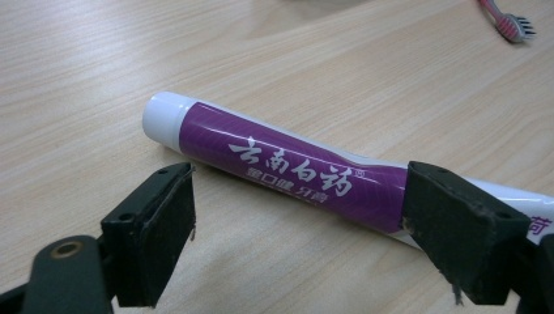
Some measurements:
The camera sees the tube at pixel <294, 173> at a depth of 5 in.
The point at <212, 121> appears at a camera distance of 5 in.
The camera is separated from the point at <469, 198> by 3 in.
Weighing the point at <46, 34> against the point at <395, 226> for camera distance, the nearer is the point at <395, 226>.
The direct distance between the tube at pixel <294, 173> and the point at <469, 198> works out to 3 in.
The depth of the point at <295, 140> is 5 in.
